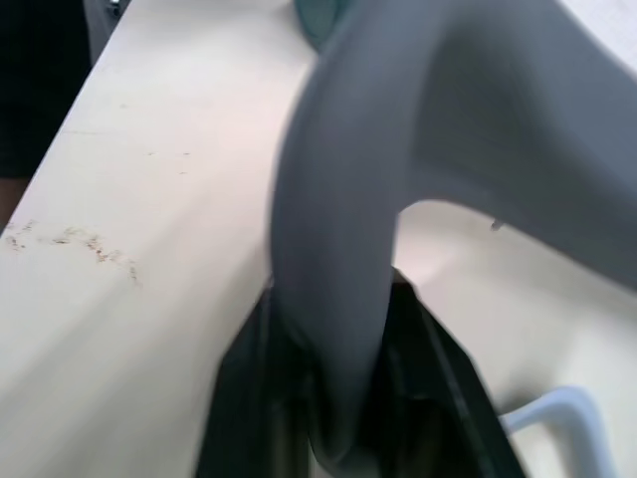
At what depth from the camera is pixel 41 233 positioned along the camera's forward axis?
0.130m

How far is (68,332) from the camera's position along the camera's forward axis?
0.112 meters

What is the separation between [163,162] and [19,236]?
53 millimetres

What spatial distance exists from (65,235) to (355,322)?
0.371 feet

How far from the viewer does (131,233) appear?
13.1 cm

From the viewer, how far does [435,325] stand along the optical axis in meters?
0.064

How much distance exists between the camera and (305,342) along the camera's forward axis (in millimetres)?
61

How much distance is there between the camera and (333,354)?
61mm

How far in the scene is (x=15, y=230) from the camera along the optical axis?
130 millimetres

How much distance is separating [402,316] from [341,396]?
16 millimetres

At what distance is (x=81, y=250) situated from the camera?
4.99 inches

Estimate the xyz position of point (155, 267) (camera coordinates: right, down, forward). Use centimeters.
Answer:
(-5.0, 0.9, 12.5)

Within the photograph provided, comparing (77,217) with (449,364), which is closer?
(449,364)

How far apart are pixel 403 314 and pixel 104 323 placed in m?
0.092

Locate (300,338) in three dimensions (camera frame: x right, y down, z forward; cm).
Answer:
(-0.2, 1.5, 6.1)

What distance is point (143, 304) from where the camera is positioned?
118 millimetres

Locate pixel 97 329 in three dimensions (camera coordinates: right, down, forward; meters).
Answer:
(-0.063, 0.026, 0.113)

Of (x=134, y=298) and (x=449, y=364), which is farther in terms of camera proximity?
(x=134, y=298)
